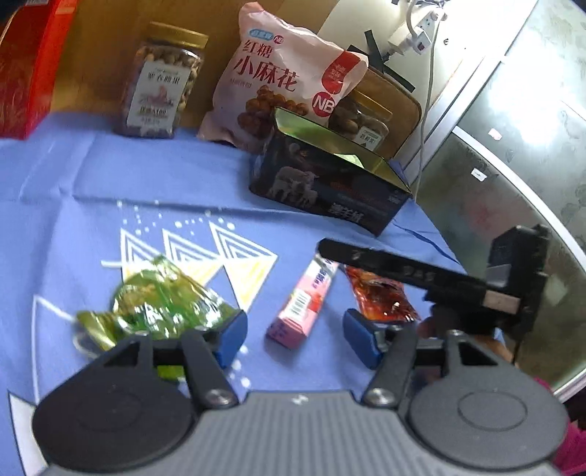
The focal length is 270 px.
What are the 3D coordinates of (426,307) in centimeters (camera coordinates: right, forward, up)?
(15.7, 31.0, -7.1)

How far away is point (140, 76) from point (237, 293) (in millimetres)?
277

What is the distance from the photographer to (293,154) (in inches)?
11.16

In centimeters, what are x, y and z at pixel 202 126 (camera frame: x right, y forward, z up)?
(-15.1, 37.3, 19.3)

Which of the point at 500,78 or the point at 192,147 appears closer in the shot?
the point at 192,147

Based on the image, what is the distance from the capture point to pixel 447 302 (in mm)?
179

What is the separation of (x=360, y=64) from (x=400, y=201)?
0.849ft

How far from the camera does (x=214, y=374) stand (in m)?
0.07

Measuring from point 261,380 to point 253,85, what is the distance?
1.206ft

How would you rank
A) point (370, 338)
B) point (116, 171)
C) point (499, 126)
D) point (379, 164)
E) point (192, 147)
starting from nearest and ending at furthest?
1. point (370, 338)
2. point (116, 171)
3. point (192, 147)
4. point (379, 164)
5. point (499, 126)

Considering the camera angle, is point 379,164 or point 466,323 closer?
point 466,323

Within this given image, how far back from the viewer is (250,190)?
31.2 centimetres

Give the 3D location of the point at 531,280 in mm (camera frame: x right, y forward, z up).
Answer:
(171, 146, -22)

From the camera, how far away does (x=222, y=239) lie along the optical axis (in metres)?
0.23

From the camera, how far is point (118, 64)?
0.840ft

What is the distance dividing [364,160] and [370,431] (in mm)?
431

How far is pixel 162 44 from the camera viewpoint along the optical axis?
0.22 metres

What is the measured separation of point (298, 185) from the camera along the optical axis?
0.31 meters

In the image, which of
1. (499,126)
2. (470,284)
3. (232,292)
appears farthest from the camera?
(499,126)

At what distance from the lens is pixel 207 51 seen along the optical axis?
0.31 meters

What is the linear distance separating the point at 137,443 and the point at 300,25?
1.675 ft

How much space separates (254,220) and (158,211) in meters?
0.09

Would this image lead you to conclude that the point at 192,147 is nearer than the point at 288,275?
No
